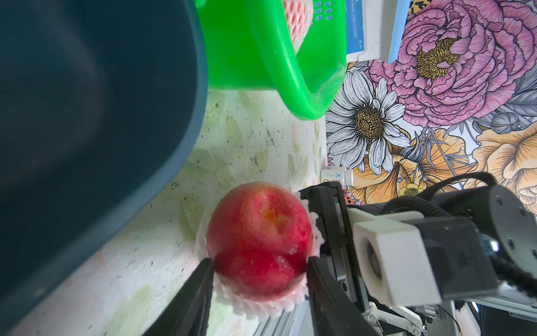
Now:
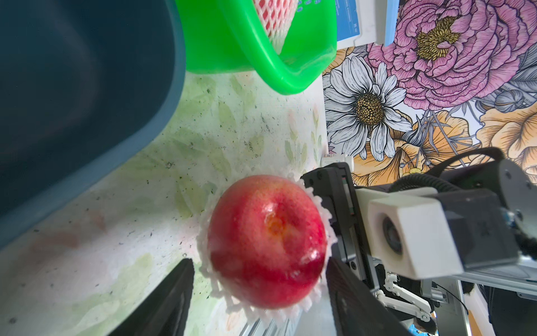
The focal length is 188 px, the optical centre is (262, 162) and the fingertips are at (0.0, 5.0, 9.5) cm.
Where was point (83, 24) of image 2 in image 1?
[92, 37]
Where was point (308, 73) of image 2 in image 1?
[326, 95]
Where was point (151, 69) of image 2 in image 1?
[167, 93]
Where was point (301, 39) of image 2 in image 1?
[312, 56]
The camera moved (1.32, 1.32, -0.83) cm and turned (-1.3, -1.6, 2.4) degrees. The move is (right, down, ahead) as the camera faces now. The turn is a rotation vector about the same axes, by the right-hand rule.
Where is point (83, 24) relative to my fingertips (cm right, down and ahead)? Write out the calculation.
In image 1: (92, 37)
Lens distortion: small
Corrected for the turn = (92, 37) rotated by (1.3, 1.6, -2.4) degrees = (94, 41)
Parallax in y = 41 − 24 = 17 px
Pixels from centre = 41 − 162 = -121 px
Depth = (focal length × move down − pixels from centre × move ahead) ÷ parallax = (188 × 1.32 − (-121) × (-0.83)) ÷ 17 = (248.16 − 100.43) ÷ 17 = 147.73 ÷ 17 = 8.7 cm
Right of the camera ≈ -8.3 cm
Down from the camera ≈ -6.0 cm
From the fingertips = (right, down, depth) − fingertips = (-8.3, -6.0, 8.7) − (0.0, 5.0, 9.5) = (-8.3, -11.0, -0.8) cm
Would closing now pinch that exact spot? no
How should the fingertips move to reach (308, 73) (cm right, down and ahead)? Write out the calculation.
In image 1: (326, 95)
Lens distortion: small
Corrected for the turn = (326, 95) rotated by (1.3, 1.6, -2.4) degrees = (329, 87)
Parallax in x = 329 − 308 = 21 px
Pixels from centre = 329 − 262 = 67 px
Depth = (focal length × move right − pixels from centre × move ahead) ÷ parallax = (188 × 1.32 − 67 × (-0.83)) ÷ 21 = (248.16 − (-55.61)) ÷ 21 = 303.77 ÷ 21 = 14.5 cm
Right of the camera ≈ 3.5 cm
Down from the camera ≈ -6.4 cm
From the fingertips = (right, down, depth) − fingertips = (3.5, -6.4, 14.5) − (0.0, 5.0, 9.5) = (3.5, -11.4, 5.0) cm
Would closing now pinch that exact spot? no
